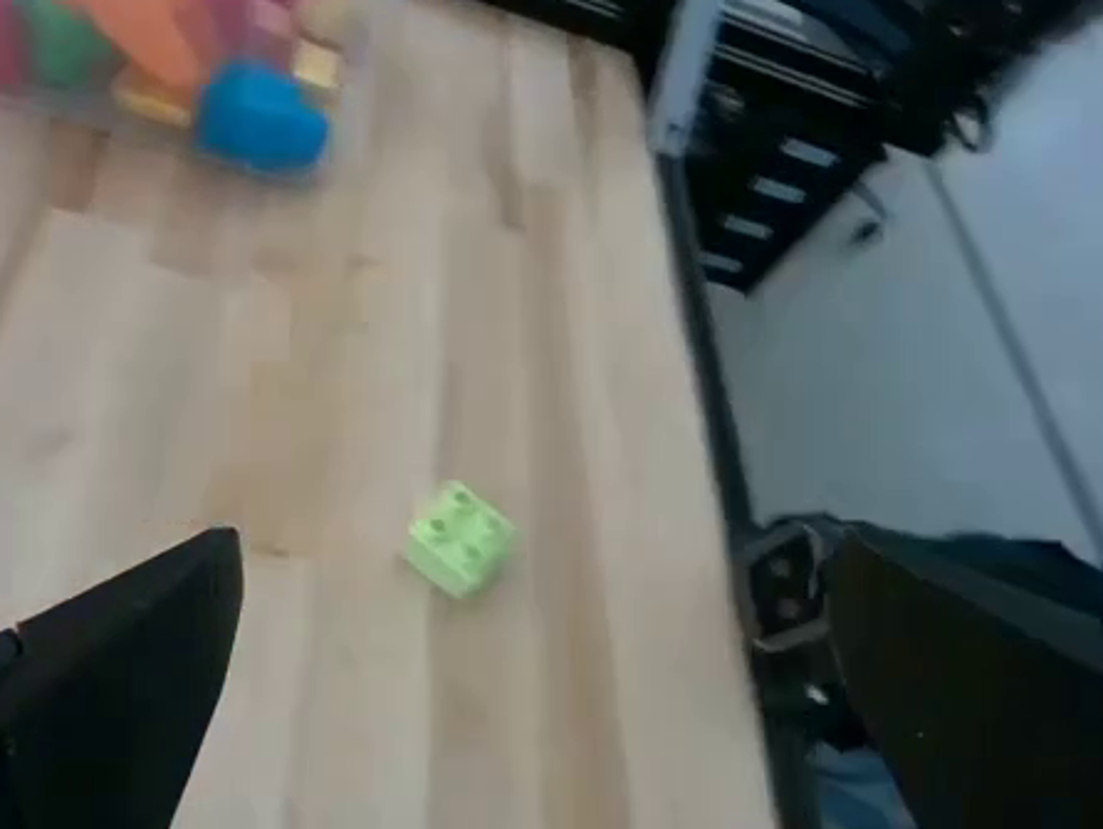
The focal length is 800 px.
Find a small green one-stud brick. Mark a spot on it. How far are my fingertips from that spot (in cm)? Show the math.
Where the fingertips would meet: at (528, 558), depth ≈ 11.0 cm
Small green one-stud brick: at (461, 535), depth ≈ 30.2 cm
Forward = object depth - fingertip depth = 30.2 - 11.0 = 19.2 cm
Right of the fingertips ≈ -0.8 cm
Down from the fingertips ≈ 2.5 cm
Straight-line distance = sqrt(forward^2 + right^2 + down^2) = sqrt(19.2^2 + (-0.8)^2 + 2.5^2) = 19.4 cm
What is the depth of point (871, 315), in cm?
209.5
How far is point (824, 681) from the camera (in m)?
0.31
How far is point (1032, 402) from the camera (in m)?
2.15
